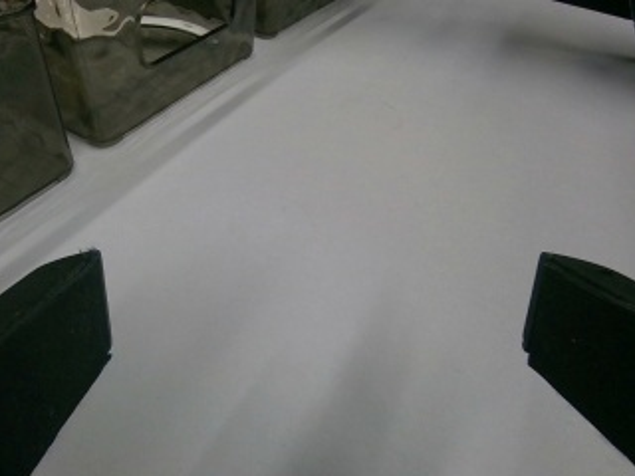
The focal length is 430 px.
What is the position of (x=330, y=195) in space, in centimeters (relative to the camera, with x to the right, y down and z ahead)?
(0.6, -2.1, 21.8)

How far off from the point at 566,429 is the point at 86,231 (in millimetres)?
199

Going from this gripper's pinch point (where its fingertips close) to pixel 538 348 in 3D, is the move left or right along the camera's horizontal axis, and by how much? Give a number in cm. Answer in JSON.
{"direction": "right", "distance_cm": 4.3}

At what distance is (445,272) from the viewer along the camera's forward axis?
195 mm

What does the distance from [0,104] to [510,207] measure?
0.239m

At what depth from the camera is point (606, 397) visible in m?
0.075

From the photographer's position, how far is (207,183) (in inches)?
8.27

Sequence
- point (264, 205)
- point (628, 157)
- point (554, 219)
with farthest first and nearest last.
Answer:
1. point (628, 157)
2. point (554, 219)
3. point (264, 205)

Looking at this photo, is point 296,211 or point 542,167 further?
point 542,167

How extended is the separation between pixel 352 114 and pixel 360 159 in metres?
0.047

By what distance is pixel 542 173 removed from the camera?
0.261m

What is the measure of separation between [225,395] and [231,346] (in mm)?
18

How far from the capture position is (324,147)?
0.246 metres

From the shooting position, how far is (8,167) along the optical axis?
16.7 centimetres

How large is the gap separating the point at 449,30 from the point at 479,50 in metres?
0.039

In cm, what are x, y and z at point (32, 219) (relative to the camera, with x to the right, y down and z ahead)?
(-12.6, -0.8, 17.7)

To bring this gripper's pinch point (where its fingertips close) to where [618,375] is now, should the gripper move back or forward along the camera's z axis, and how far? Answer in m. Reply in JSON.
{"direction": "back", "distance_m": 0.040}

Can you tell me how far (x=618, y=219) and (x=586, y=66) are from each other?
204 mm

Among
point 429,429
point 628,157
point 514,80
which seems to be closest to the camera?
point 429,429

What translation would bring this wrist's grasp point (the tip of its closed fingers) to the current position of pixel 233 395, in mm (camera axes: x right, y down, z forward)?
(-28, 46, 28)

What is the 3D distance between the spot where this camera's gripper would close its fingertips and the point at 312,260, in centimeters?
7.4

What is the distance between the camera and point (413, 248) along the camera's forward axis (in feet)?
0.663

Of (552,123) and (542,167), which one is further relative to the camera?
(552,123)

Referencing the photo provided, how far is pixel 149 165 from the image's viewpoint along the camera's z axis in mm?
213

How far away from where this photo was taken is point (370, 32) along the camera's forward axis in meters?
0.365

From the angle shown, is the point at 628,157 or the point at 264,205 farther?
the point at 628,157

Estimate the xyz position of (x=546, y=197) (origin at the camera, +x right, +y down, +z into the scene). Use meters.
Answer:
(0.124, -0.022, 0.246)
